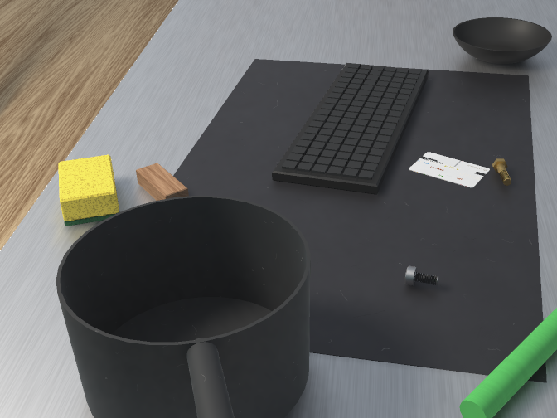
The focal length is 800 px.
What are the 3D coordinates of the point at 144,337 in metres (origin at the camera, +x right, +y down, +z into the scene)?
(-0.122, 0.117, 0.736)

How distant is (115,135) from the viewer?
109.6 centimetres

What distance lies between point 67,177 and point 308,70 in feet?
1.564

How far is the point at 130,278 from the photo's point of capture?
0.741 m

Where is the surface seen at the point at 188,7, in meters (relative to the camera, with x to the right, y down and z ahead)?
(-0.173, -0.386, 1.550)

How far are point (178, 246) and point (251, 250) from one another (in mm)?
69

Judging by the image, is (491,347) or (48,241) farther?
(48,241)

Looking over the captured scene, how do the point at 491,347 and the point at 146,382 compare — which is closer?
the point at 146,382

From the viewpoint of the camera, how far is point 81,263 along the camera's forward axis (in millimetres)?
681

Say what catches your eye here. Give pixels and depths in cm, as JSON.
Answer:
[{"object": "sponge", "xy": [87, 190], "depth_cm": 90.5}, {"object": "bowl", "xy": [501, 39], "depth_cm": 132.9}, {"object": "bolt", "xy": [418, 277], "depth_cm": 78.2}]

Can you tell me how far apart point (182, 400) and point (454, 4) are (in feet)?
3.754

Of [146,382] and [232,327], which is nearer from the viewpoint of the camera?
[146,382]

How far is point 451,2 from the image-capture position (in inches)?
60.32

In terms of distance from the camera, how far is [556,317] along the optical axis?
0.703 meters

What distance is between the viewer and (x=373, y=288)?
0.789 m

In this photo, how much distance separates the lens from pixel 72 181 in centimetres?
92.4

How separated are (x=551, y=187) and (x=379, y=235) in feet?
0.767

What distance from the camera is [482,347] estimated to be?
0.709 metres
